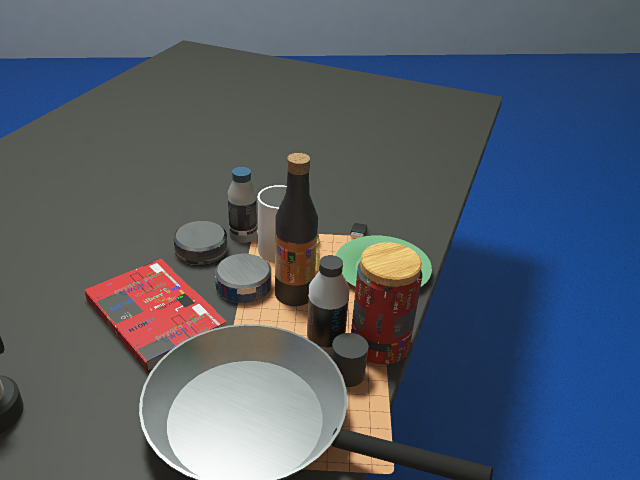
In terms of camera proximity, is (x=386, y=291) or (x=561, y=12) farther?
(x=561, y=12)

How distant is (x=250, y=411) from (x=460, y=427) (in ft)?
3.265

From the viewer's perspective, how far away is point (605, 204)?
2577mm

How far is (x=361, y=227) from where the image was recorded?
3.621ft

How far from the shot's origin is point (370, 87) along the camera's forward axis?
1.669m

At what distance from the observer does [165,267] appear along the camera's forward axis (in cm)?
97.1

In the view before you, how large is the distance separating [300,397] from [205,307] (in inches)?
7.94

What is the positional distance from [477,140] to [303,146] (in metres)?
0.399

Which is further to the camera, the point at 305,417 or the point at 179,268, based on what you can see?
the point at 179,268

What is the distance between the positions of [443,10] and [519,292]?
2.362 meters

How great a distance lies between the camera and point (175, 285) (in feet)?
3.073

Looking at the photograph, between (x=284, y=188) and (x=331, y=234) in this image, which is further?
(x=331, y=234)

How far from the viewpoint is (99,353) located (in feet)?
2.772

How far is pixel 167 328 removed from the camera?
862 mm

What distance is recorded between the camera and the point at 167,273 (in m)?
0.959

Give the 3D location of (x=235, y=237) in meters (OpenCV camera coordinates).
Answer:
(-0.142, -0.004, 1.064)

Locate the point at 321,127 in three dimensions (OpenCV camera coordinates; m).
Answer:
(0.003, -0.258, 1.453)
